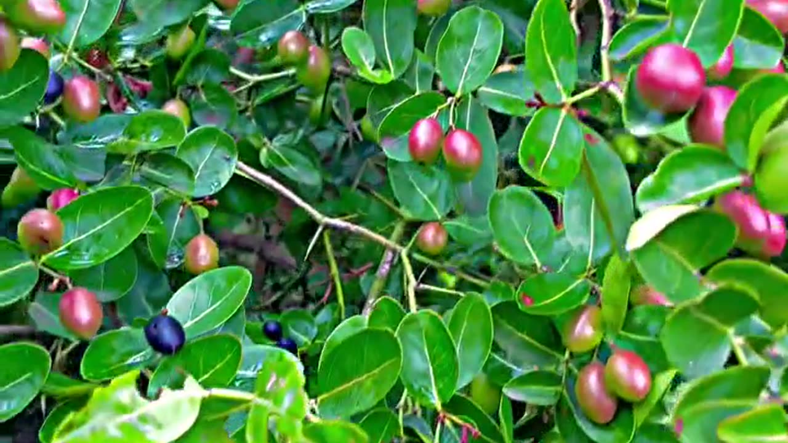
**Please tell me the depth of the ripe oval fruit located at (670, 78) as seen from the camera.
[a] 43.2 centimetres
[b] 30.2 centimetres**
[a] 43.2 centimetres

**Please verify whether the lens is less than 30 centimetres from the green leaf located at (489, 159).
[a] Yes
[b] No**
[b] No

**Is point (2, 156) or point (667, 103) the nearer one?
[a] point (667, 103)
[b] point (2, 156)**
[a] point (667, 103)

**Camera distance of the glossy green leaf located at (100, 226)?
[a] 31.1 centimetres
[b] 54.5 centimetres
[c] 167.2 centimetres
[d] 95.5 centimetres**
[b] 54.5 centimetres

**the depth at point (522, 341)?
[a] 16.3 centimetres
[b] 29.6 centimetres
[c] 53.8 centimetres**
[c] 53.8 centimetres

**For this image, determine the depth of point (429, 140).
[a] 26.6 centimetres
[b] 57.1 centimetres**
[b] 57.1 centimetres

